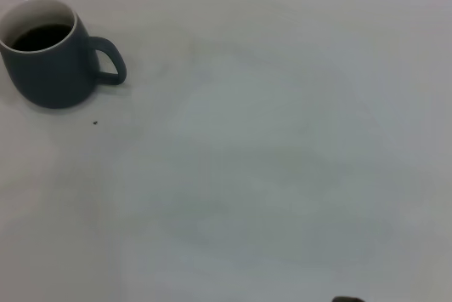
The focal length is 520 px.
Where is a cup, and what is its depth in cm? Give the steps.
Position in the image: (57, 76)
Edge pixels: (8, 72), (88, 35)
Apparent size = √((88 - 8)² + (72 - 35)²) = 88 px
Real size ≈ 9.3 cm
Depth = focal length · real size / apparent size = 520 · 9.3 / 88 = 55.0 cm
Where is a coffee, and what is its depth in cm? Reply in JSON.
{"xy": [42, 37], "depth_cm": 58.9}
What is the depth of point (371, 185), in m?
0.548
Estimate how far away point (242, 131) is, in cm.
58.1
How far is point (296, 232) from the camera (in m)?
0.519
